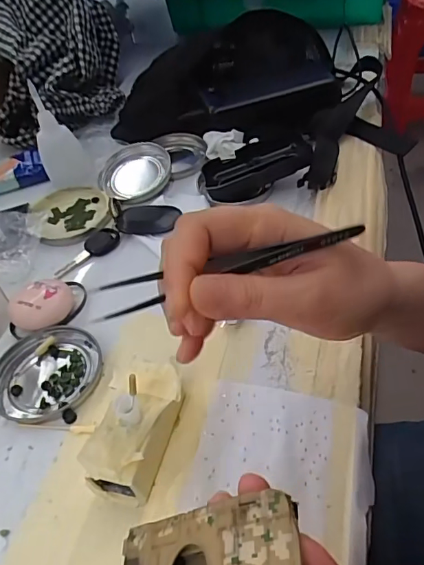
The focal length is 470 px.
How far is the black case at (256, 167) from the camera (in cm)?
47.3
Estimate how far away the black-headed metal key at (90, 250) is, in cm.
43.3
